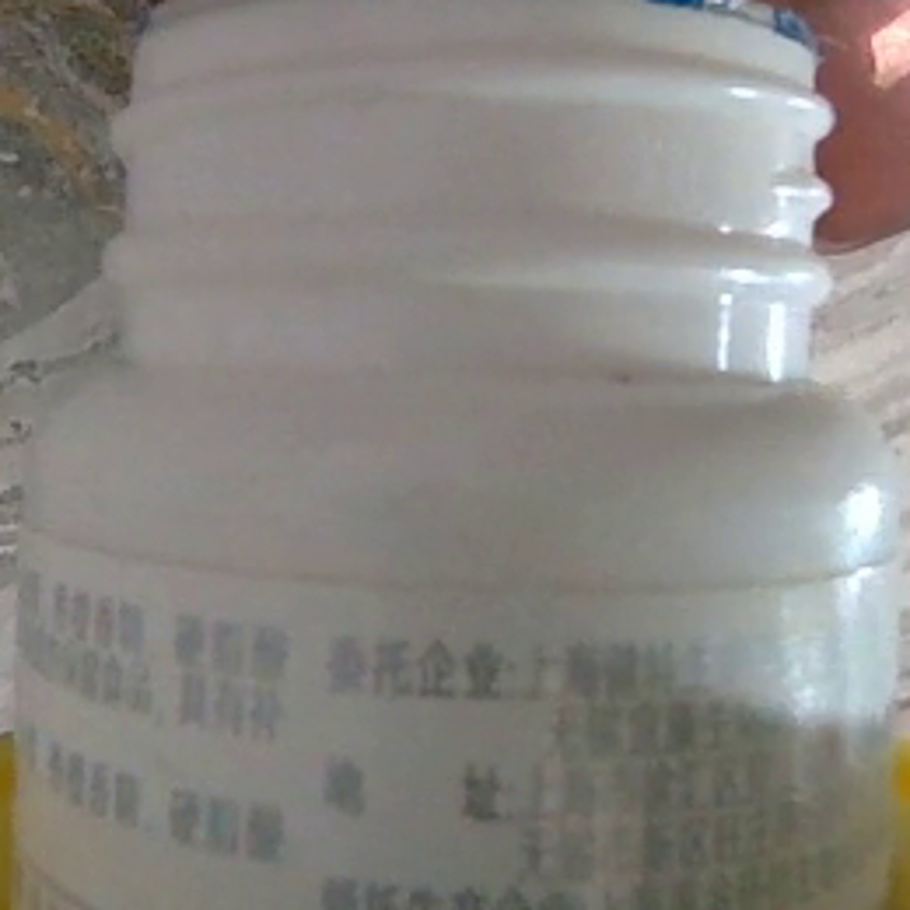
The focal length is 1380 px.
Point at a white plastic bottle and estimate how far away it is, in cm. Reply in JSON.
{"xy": [460, 537], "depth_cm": 5.7}
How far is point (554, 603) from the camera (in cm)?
5.7
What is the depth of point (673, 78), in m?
0.062
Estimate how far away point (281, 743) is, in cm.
5.7
